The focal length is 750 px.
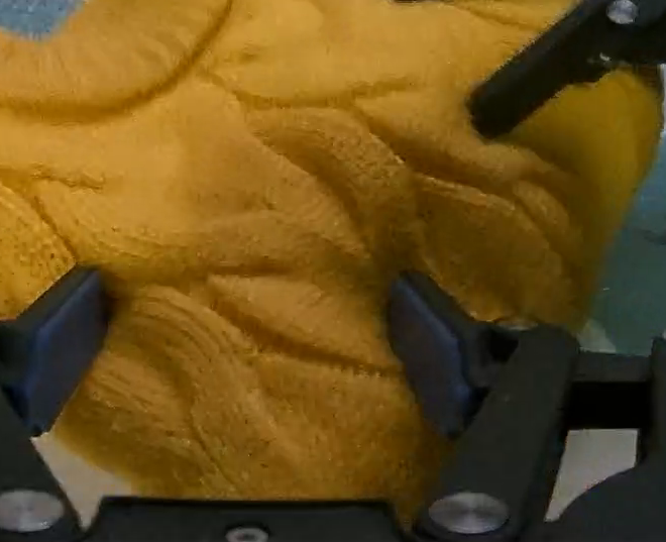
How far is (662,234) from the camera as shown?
0.238 m

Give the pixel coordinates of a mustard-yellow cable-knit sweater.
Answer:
[245,124]

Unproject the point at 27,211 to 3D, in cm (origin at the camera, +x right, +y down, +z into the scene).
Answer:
(-7.0, -1.2, 16.2)

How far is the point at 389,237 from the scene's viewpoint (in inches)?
6.55

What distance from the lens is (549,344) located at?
0.102 meters

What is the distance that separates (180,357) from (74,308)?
2.5cm

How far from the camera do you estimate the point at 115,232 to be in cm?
15.1

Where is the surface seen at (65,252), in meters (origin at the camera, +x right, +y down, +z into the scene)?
(-0.058, -0.003, 0.156)

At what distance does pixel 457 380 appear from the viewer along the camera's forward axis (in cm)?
10.6

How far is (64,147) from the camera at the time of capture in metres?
0.172

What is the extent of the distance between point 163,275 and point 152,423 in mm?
30

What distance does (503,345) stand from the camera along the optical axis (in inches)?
4.18

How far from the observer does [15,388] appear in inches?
3.90

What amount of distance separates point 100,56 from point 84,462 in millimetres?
108
